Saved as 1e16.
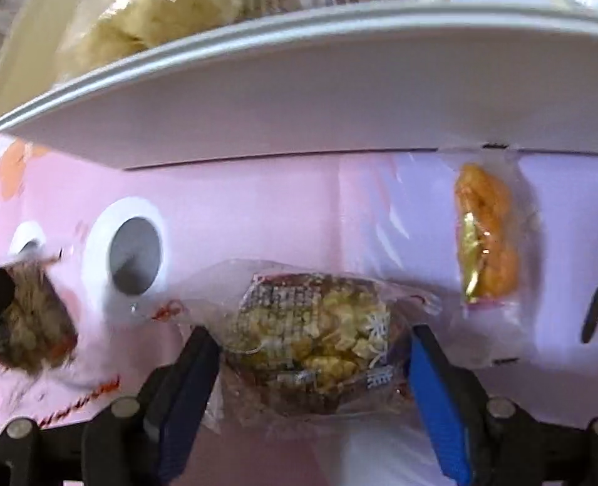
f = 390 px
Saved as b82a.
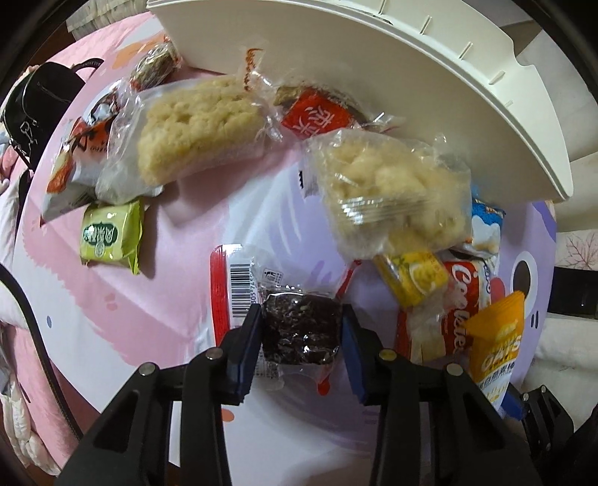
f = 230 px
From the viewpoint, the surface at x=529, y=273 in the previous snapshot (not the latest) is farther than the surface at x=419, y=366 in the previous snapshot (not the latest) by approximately 1 inch.
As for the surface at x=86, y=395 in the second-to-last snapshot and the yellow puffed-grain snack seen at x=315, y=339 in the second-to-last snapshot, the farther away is the surface at x=86, y=395 in the second-to-last snapshot.
